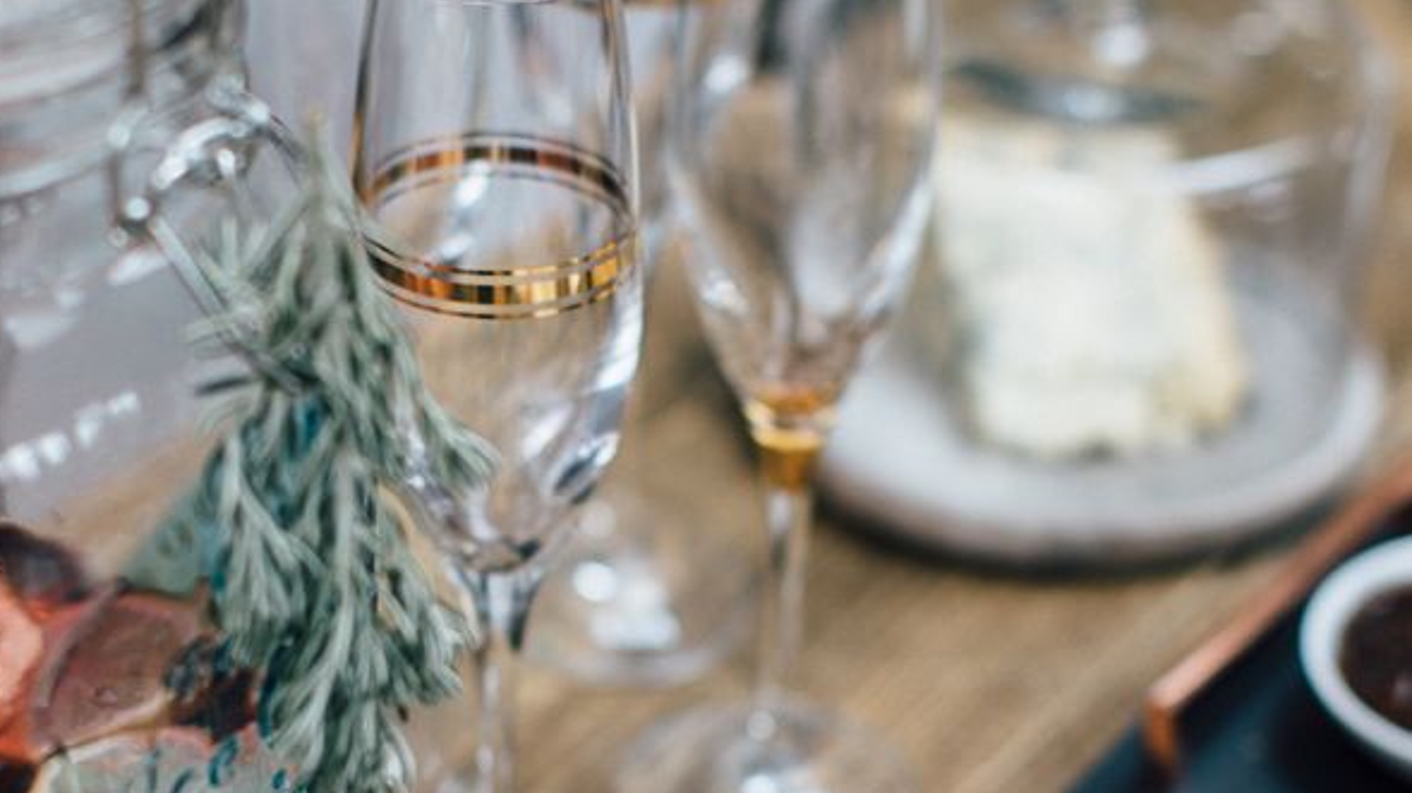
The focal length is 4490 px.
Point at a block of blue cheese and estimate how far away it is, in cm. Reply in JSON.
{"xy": [1079, 295], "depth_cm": 109.4}
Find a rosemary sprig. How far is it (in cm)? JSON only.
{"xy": [327, 518], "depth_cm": 75.3}
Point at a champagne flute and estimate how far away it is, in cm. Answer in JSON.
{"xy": [521, 377], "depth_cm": 82.8}
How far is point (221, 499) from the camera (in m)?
0.745
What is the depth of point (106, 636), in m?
0.764
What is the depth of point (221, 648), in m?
0.761
